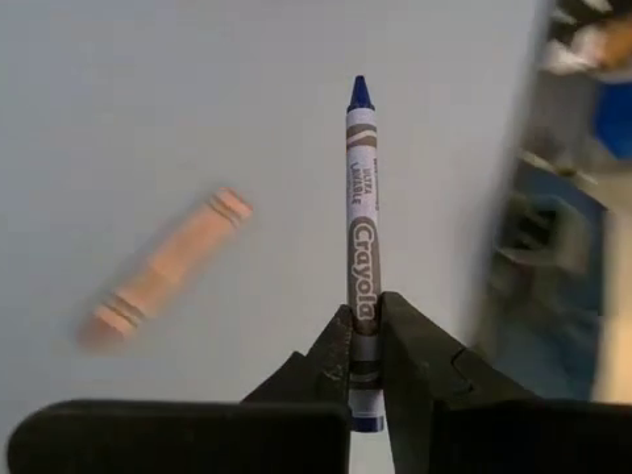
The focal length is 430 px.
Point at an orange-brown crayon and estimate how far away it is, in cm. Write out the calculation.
Position in the image: (134, 303)
Edges: (90, 346), (241, 199)
Size in pixels = sqrt((241 - 90)**2 + (346 - 199)**2) = 211 px
Real size ~ 8.9 cm
Depth = focal length * real size / size in pixels = 430 * 8.9 / 211 = 18.1 cm
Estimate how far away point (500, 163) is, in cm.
32.0
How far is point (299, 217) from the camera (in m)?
0.223
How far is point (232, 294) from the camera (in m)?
0.202
